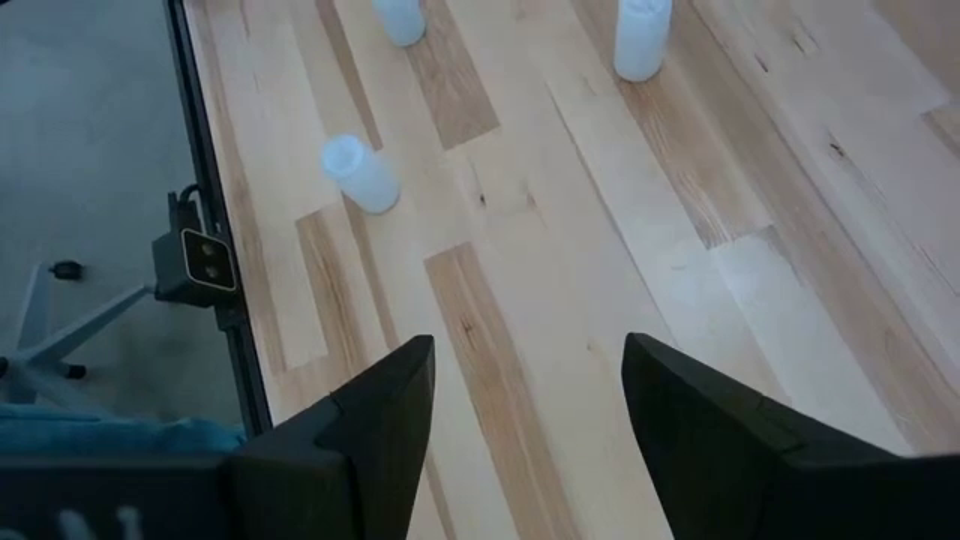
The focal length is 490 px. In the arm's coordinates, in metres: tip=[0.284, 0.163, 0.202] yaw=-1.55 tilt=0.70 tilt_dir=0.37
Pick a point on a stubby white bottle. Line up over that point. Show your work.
Stubby white bottle: pixel (641, 53)
Where the gripper would land: (594, 396)
Error right in the picture ≈ 0.047 m
Error up in the picture ≈ 0.221 m
Picture right, in the arm's axes = (cos(yaw), sin(yaw)) = (cos(-1.55), sin(-1.55)) = (0.021, -1.000)
Picture up, in the arm's axes = (-sin(yaw), cos(yaw)) = (1.000, 0.021)
Move = error right × picture right + error up × picture up = 0.047 × (0.021, -1.000) + 0.221 × (1.000, 0.021) = (0.222, -0.042) m
Target = tip + move = (0.284, 0.163) + (0.222, -0.042) = (0.506, 0.121) m
Distance to move = √(0.222² + (-0.042)²) = 0.226 m
Lined up already (within 0.02 m)? 0.226 ≥ 0.02, so no
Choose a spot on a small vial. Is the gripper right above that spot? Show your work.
Small vial: pixel (354, 165)
Where the gripper would land: (594, 396)
Error right in the picture ≈ -0.138 m
Error up in the picture ≈ 0.143 m
Picture right, in the arm's axes = (cos(yaw), sin(yaw)) = (cos(-1.55), sin(-1.55)) = (0.021, -1.000)
Picture up, in the arm's axes = (-sin(yaw), cos(yaw)) = (1.000, 0.021)
Move = error right × picture right + error up × picture up = -0.138 × (0.021, -1.000) + 0.143 × (1.000, 0.021) = (0.140, 0.141) m
Target = tip + move = (0.284, 0.163) + (0.140, 0.141) = (0.424, 0.304) m
Distance to move = √(0.140² + 0.141²) = 0.199 m
Lined up (within 0.02 m)? 0.199 ≥ 0.02, so no
